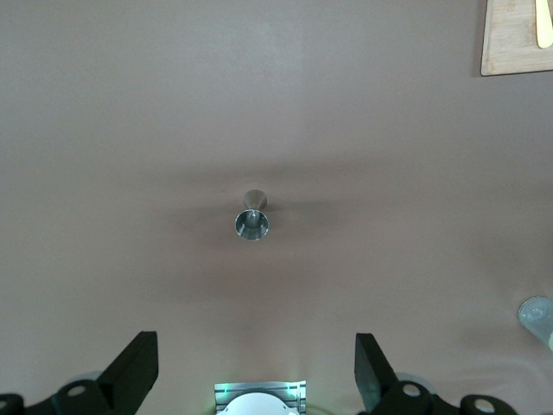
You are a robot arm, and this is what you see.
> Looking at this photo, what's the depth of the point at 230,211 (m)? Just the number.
0.590
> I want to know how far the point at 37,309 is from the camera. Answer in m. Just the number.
0.640
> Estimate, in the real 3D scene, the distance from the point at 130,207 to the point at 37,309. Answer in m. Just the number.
0.292
